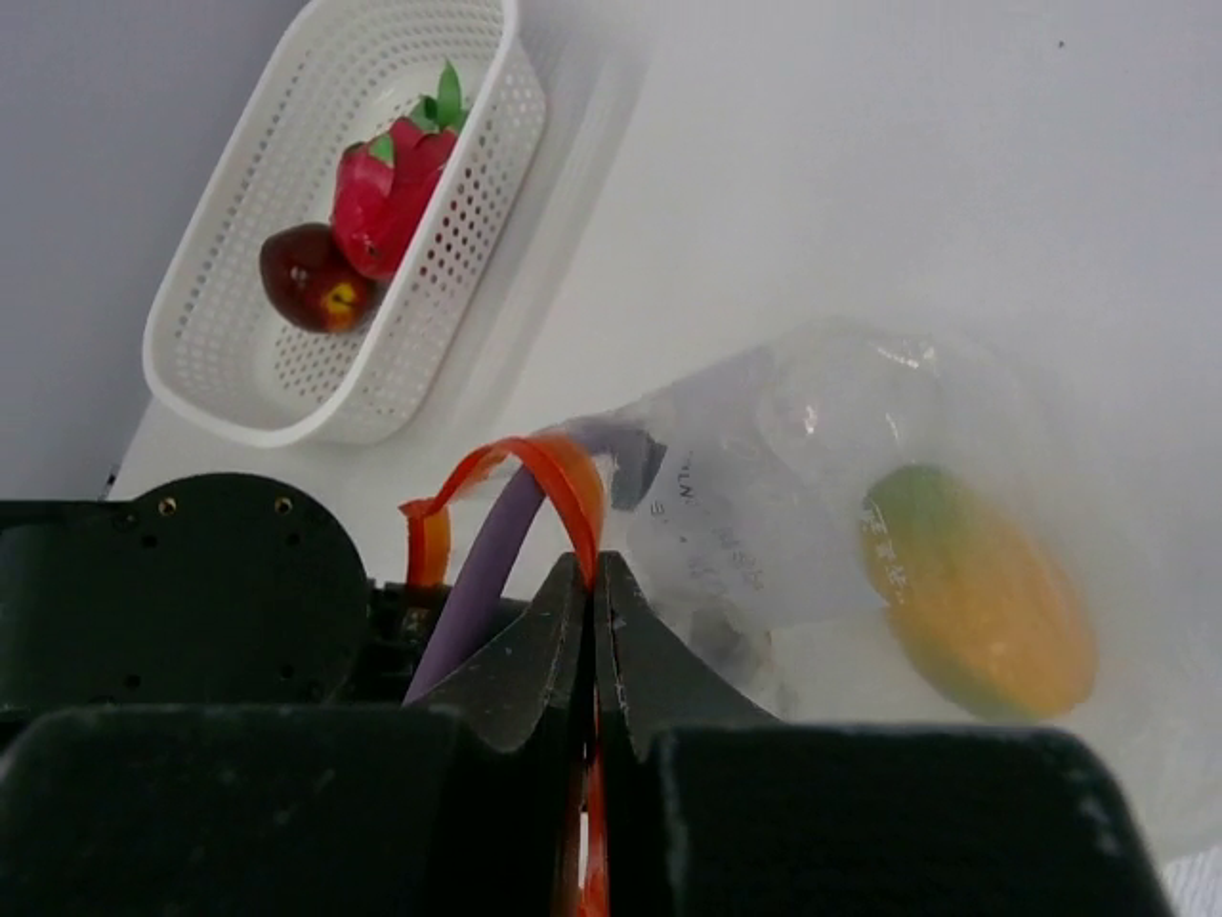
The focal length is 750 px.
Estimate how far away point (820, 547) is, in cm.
36.1
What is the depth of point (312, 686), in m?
0.144
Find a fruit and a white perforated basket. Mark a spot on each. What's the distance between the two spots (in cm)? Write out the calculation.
Fruit: pixel (986, 616), depth ≈ 32.6 cm
White perforated basket: pixel (256, 381), depth ≈ 60.2 cm
Difference in the image plane ≈ 47.1 cm
Depth difference = 60.2 - 32.6 = 27.6 cm
Straight-line distance = √(difference in the image plane² + depth difference²) = √(47.1² + 27.6²) = 54.6 cm
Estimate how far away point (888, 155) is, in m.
0.424
